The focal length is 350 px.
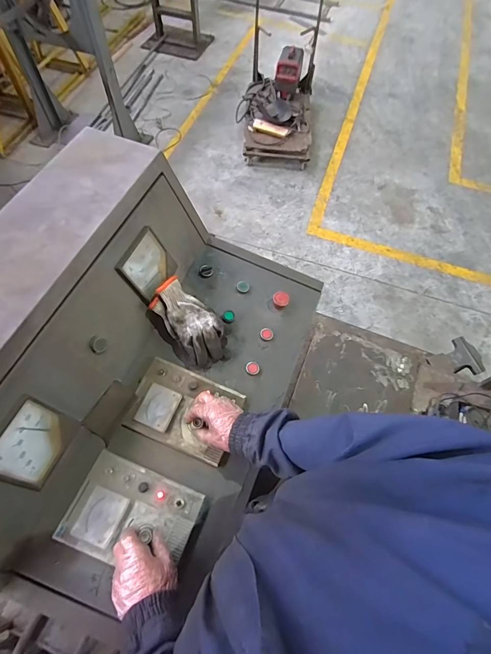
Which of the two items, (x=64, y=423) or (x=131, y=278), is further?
(x=131, y=278)

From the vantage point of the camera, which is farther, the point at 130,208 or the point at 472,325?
the point at 472,325

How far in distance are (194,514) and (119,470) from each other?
15.3 centimetres

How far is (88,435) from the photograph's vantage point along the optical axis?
0.625 meters

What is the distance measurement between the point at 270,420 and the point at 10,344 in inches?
16.05

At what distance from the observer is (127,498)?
59.3cm

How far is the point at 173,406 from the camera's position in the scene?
67.6 cm

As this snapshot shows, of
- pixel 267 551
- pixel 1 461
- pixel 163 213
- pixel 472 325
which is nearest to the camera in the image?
pixel 267 551

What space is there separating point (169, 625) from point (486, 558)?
428 millimetres

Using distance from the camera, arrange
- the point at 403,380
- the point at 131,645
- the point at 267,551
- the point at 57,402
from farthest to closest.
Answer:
1. the point at 403,380
2. the point at 57,402
3. the point at 131,645
4. the point at 267,551

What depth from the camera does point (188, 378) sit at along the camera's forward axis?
2.361ft

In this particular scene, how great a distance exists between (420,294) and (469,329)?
40.4cm

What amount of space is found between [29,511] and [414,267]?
2696 mm

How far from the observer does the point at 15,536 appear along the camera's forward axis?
53.0 cm

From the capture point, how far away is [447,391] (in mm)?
1531

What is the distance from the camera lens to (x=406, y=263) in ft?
8.564

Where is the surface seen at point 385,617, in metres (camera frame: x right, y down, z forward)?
(0.080, 0.165, 0.198)

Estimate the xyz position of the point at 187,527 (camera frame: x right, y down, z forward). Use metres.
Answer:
(-0.099, 0.340, 0.589)

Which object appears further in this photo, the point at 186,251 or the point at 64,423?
the point at 186,251

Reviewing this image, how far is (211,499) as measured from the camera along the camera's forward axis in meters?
0.636

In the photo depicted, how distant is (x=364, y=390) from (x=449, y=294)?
4.508ft

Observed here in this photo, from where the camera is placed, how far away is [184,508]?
606 millimetres

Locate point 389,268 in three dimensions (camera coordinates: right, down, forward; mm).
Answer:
(1101, -448, 2668)
